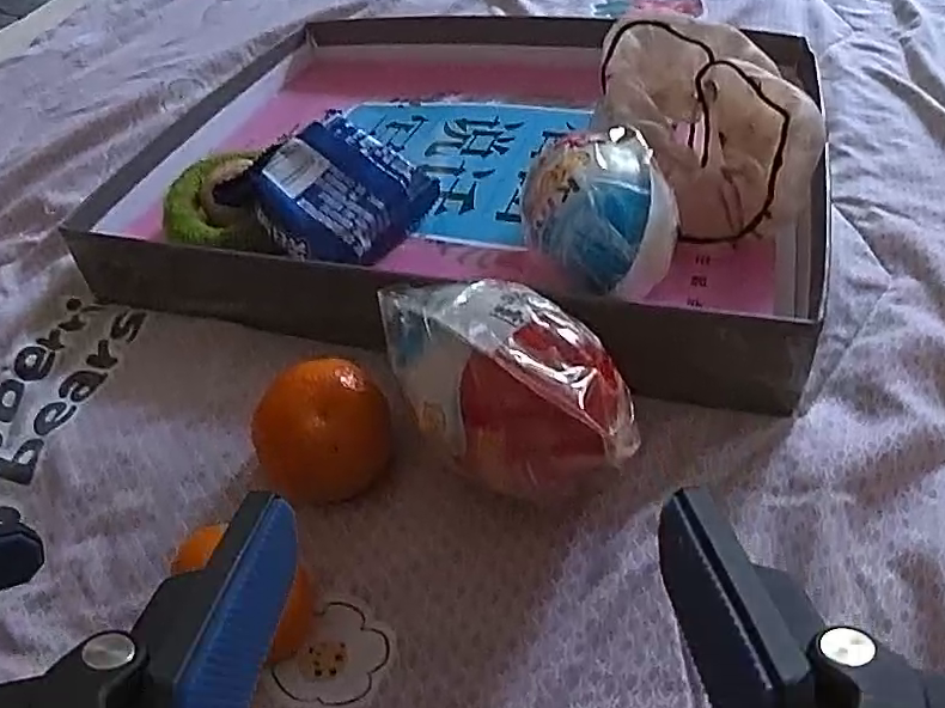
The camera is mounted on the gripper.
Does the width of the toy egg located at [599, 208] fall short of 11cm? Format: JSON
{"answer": true}

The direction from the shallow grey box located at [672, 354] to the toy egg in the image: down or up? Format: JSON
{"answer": "up"}

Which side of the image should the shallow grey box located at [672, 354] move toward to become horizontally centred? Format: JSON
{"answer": "left"}

